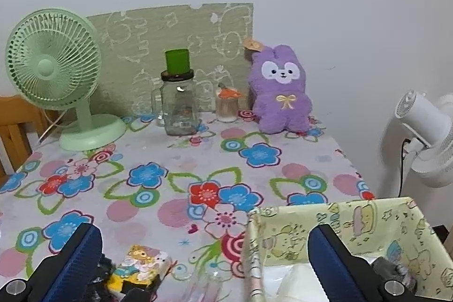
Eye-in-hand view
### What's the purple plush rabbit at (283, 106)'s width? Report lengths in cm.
From the image, the width of the purple plush rabbit at (283, 106) is estimated at 11.9cm.

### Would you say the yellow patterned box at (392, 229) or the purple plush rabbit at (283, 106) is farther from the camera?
Between the yellow patterned box at (392, 229) and the purple plush rabbit at (283, 106), the object deeper in the scene is the purple plush rabbit.

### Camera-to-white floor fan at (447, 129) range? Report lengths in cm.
The estimated depth of the white floor fan at (447, 129) from the camera is 56.3cm.

